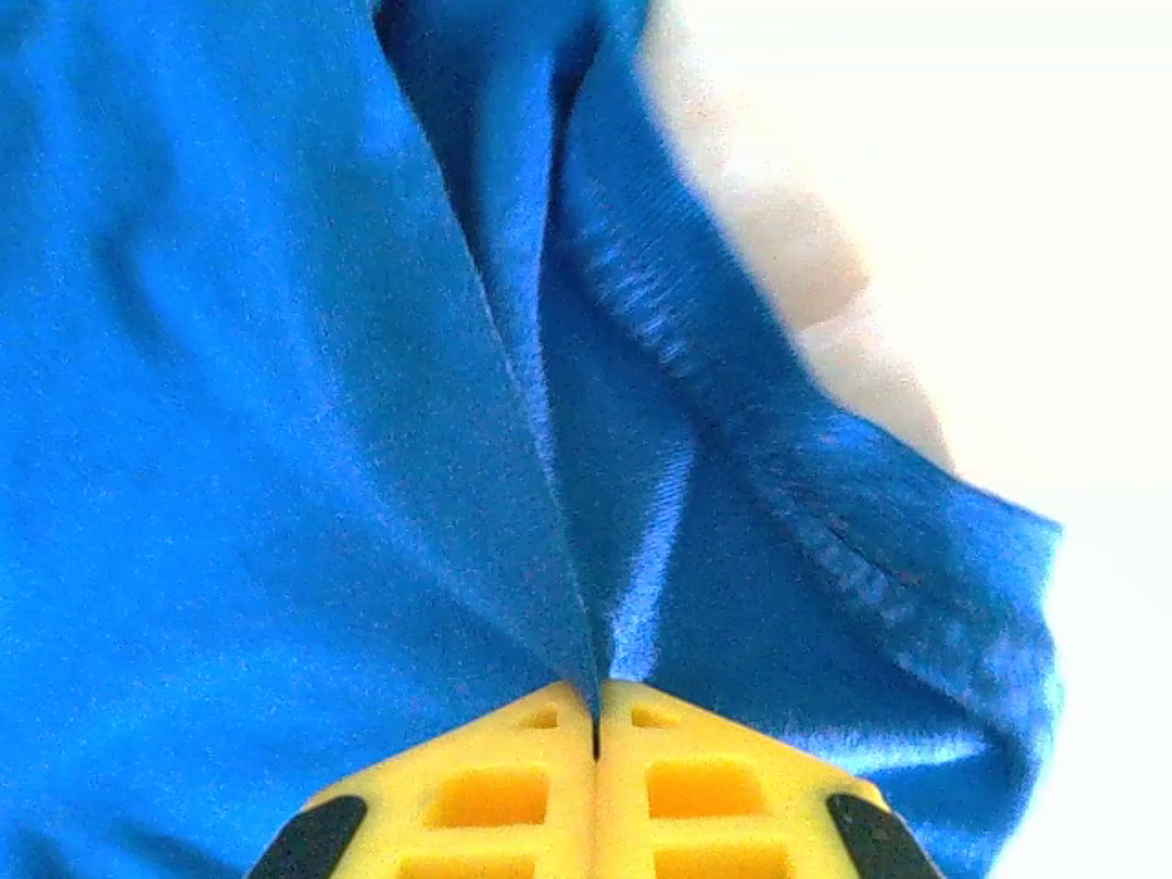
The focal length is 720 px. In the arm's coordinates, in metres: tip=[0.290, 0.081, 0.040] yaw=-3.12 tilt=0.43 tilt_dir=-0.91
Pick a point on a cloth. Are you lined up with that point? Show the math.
Cloth: pixel (412, 416)
Where the gripper would land: (618, 670)
Offset right in the picture ≈ -0.035 m
Offset up in the picture ≈ 0.038 m
Picture right, in the arm's axes = (cos(yaw), sin(yaw)) = (cos(-3.12), sin(-3.12)) = (-1.000, -0.022)
Picture up, in the arm's axes = (-sin(yaw), cos(yaw)) = (0.022, -1.000)
Move = offset right * picture right + offset up * picture up = -0.035 * (-1.000, -0.022) + 0.038 * (0.022, -1.000) = (0.036, -0.037) m
New position = tip + move = (0.290, 0.081) + (0.036, -0.037) = (0.326, 0.044) m
Length of the move = sqrt(0.036^2 + (-0.037)^2) = 0.052 m
Lined up (within 0.02 m)? 0.052 >= 0.02, so no
